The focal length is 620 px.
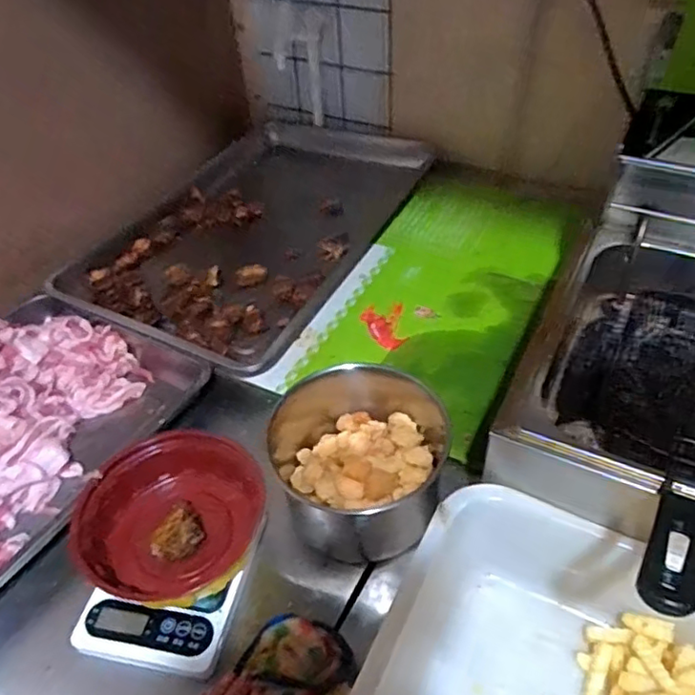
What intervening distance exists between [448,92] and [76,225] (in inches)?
26.35

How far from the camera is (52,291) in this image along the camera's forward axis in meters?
0.906

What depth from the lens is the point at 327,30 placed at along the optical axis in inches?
42.81

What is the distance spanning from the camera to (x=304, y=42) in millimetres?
1102

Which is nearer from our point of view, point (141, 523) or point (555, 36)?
point (141, 523)

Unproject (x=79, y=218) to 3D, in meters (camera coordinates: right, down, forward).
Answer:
(-0.452, -0.218, 1.047)

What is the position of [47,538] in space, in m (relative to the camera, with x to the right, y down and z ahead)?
(-0.303, 0.193, 0.626)

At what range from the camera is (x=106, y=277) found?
3.044 feet

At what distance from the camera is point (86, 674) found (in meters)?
0.561

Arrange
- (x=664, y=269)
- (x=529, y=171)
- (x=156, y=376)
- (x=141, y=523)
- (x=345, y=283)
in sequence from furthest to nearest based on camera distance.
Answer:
(x=529, y=171) → (x=345, y=283) → (x=156, y=376) → (x=664, y=269) → (x=141, y=523)

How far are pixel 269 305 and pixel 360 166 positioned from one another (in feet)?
1.173

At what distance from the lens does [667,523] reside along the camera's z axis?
415 millimetres

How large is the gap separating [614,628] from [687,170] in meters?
0.473

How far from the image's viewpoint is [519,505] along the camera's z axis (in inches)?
22.34

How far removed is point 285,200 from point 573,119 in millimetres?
475

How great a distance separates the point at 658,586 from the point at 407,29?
97.0 cm

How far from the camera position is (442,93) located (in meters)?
1.065

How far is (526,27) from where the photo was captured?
95.3 cm

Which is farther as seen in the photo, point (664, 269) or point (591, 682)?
point (664, 269)

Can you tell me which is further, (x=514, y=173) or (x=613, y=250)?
(x=514, y=173)

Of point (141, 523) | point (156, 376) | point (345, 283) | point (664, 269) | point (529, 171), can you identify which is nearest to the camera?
point (141, 523)

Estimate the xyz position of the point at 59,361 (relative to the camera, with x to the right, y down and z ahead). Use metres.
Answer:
(-0.374, 0.018, 0.806)

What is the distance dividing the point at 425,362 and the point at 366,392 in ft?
0.257
